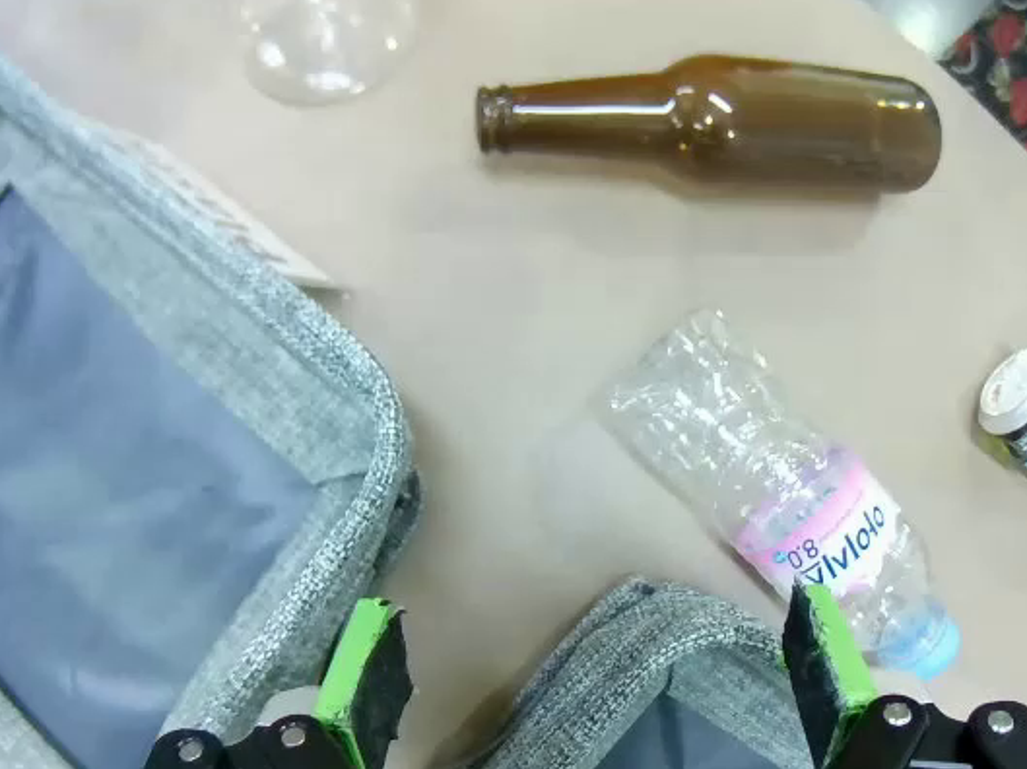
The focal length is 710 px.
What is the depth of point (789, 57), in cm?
30.8
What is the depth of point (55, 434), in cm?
23.2
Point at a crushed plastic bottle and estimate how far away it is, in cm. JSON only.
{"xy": [787, 486], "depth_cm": 23.3}
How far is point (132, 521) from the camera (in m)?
0.23
